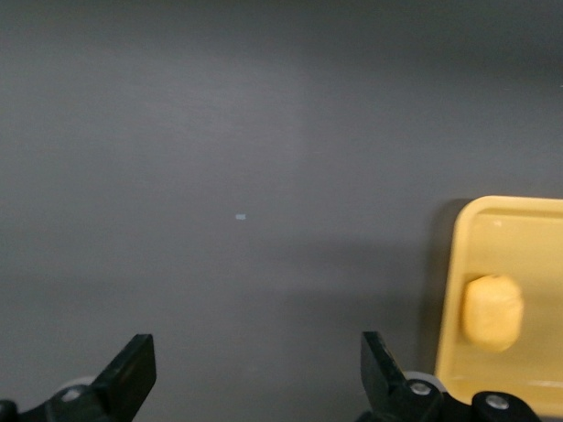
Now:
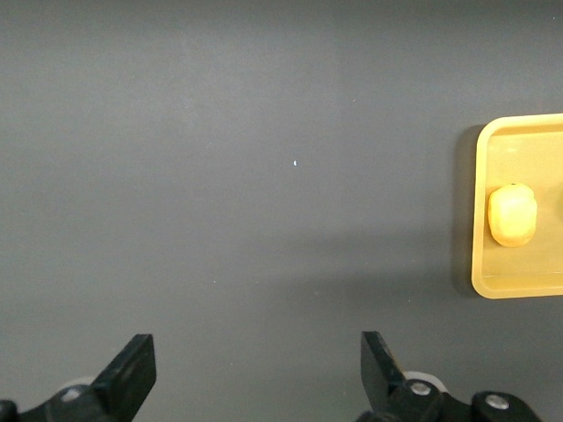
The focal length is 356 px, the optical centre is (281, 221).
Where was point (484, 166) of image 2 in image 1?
[464, 249]
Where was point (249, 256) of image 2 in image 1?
[175, 316]
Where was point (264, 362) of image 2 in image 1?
out of view
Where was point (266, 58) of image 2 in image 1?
[220, 89]
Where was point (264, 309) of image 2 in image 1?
[185, 380]
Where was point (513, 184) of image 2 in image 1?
[496, 276]
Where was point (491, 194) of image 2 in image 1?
[468, 284]
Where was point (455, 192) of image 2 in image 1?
[427, 274]
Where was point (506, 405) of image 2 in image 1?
on the gripper
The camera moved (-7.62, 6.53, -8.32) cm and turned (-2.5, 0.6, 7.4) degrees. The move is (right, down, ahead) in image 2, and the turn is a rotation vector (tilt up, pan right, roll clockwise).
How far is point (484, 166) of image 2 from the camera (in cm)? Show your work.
In image 1: (464, 249)
Lens distortion: small
Corrected for the turn = (464, 249) rotated by (2.5, -0.6, -7.4) degrees = (460, 210)
Parallax in y = 210 - 166 = 44 px
Pixels from centre = 210 - 221 = -11 px
Depth = (focal length · move down - pixels from centre · move ahead) / parallax = (356 · 6.53 - (-11) · (-8.32)) / 44 = (2324.68 - 91.52) / 44 = 2233.16 / 44 = 50.8 cm
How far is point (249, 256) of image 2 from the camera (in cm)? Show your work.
In image 1: (175, 316)
Lens distortion: small
Corrected for the turn = (175, 316) rotated by (2.5, -0.6, -7.4) degrees = (184, 313)
Parallax in x = 184 - 249 = -65 px
Pixels from centre = 184 - 281 = -97 px
Depth = (focal length · move right - pixels from centre · move ahead) / parallax = (356 · (-7.62) - (-97) · (-8.32)) / (-65) = (-2712.72 - 807.04) / (-65) = -3519.76 / (-65) = 54.2 cm
